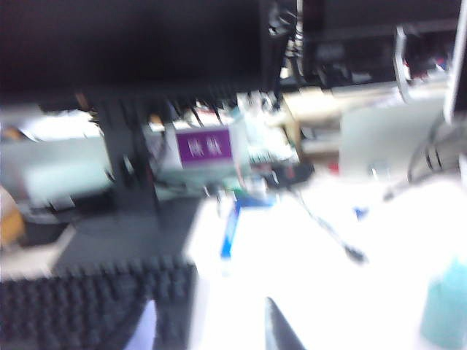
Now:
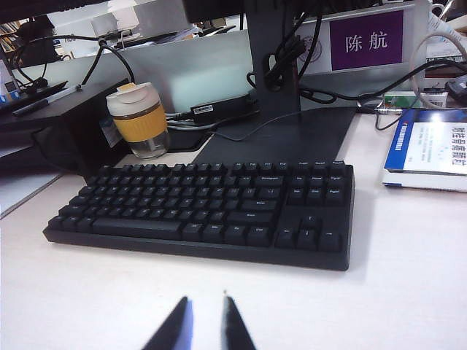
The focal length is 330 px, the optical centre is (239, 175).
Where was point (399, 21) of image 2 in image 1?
[227, 136]
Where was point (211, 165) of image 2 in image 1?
[73, 274]
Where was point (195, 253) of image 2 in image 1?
out of view
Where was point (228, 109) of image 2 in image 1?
[89, 202]
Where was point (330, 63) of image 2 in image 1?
[180, 164]
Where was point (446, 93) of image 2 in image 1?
[264, 184]
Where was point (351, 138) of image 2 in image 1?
[198, 225]
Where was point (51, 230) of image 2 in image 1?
out of view
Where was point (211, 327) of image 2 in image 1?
out of view
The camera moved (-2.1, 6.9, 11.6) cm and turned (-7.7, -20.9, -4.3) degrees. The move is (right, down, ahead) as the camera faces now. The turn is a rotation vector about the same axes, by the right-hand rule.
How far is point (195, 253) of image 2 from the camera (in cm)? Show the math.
Match in image 1: out of view, so can't triangulate
Depth by eye ≈ 33.5 cm
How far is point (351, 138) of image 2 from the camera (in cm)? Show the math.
Match in image 1: (198, 225)
Lens distortion: small
Without the rotation = (198, 225) rotated by (7.7, 20.9, 4.3) degrees = (318, 182)
Parallax in y = 182 − 138 = 44 px
Pixels from centre = 182 − 175 = 7 px
Depth = (focal length × move down − pixels from centre × move ahead) / parallax = (330 × 6.9 − 7 × 11.6) / 44 = (2277 − 81.2) / 44 = 2195.8 / 44 = 49.9 cm
